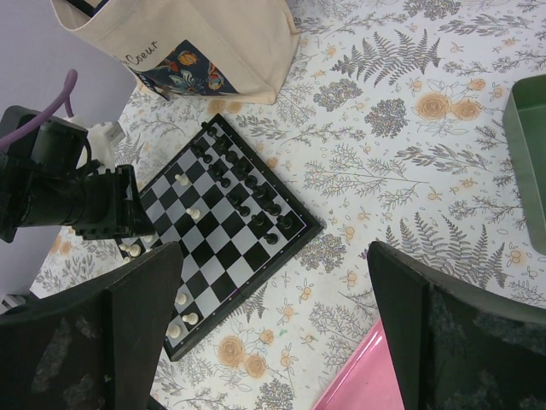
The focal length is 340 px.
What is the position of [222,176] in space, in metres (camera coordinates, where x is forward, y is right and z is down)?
(0.526, -0.085, -0.051)

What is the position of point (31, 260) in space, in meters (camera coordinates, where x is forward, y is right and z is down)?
(0.698, -0.519, 0.109)

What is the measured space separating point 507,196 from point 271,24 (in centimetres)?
40.0

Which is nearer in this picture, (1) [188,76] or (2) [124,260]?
(1) [188,76]

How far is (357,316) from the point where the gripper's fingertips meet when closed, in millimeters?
292

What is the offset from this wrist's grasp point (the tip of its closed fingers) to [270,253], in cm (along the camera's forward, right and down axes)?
(30.4, -0.6, 4.1)

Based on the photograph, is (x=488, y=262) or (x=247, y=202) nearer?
(x=488, y=262)

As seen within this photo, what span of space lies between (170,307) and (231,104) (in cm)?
50.7

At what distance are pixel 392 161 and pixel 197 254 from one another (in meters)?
0.308

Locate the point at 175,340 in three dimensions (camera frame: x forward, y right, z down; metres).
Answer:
(0.471, -0.143, 0.187)

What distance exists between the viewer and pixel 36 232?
0.689 m

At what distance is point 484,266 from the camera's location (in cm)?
36.4

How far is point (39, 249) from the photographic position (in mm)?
704

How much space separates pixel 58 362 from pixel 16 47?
2.342 feet

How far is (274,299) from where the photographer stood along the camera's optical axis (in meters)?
0.449

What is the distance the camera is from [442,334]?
0.084 m

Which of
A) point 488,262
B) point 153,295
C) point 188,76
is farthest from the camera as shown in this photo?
point 188,76

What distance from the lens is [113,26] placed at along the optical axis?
1.304 feet

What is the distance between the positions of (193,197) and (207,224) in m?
0.057

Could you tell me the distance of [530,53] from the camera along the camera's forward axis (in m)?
0.413

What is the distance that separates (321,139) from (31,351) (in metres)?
0.467

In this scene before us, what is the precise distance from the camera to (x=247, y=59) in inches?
19.26

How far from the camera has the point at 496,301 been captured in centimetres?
8.1

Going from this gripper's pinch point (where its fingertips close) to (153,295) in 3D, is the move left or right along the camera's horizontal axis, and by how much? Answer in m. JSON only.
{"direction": "left", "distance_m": 0.041}

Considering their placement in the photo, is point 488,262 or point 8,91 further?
point 8,91

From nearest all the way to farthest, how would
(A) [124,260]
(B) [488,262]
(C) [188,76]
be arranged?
(B) [488,262] < (C) [188,76] < (A) [124,260]

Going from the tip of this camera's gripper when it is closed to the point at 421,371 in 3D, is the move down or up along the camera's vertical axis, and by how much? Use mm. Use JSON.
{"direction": "down", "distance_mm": 28}
